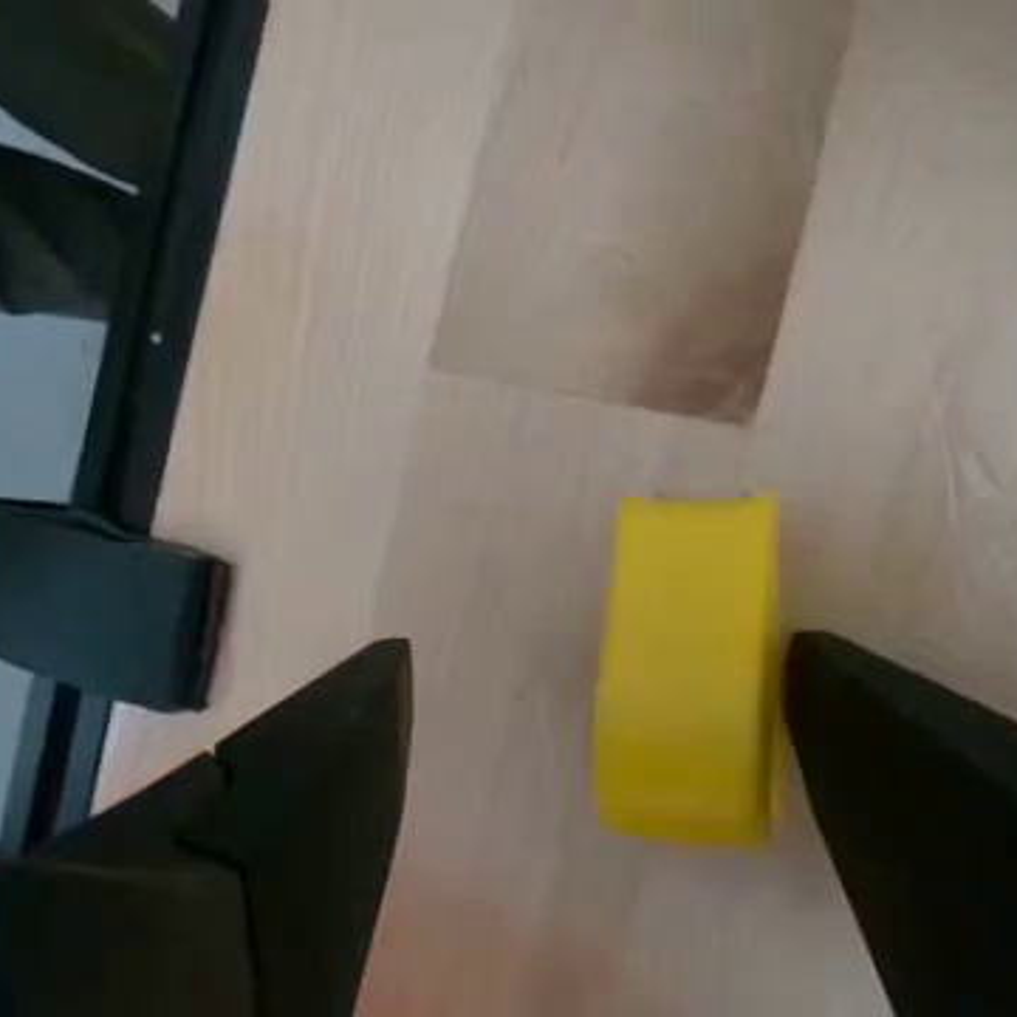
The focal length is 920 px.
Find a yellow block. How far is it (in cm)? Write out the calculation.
Location: (687, 670)
Opposite edges: (687, 501), (687, 843)
Span in pixels = 843 - 501 = 342 px
True span: about 3.6 cm
Distance from the camera = focal length * true span / span in pixels = 920 * 3.6 / 342 = 9.7 cm
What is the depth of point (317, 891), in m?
0.070
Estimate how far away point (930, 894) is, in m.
0.077
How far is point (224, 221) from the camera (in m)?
0.141
